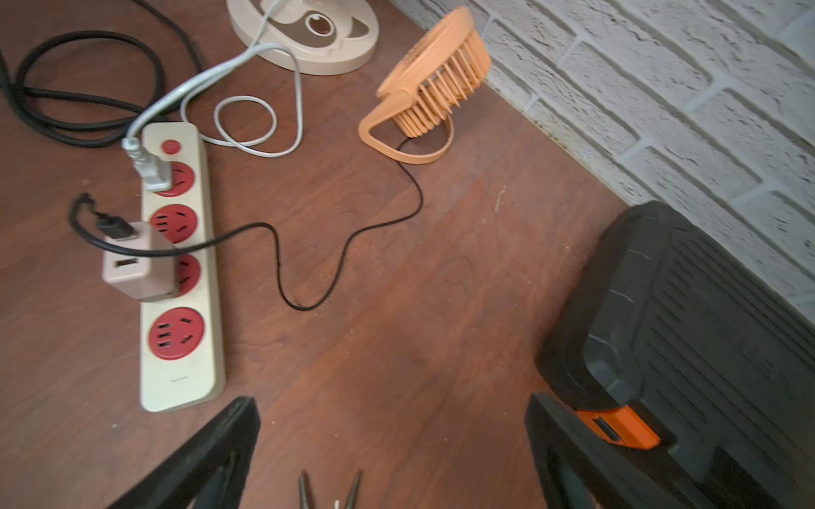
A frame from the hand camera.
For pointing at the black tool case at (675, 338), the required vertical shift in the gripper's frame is down.
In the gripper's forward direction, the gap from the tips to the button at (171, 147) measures 0.218 m.
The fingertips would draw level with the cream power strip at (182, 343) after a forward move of 0.098 m.
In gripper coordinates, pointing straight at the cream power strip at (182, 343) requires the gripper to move down.
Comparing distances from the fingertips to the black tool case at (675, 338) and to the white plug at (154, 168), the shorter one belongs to the white plug.
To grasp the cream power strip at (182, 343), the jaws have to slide left.
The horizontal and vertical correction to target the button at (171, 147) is 0.213 m to the left and 0.048 m up.
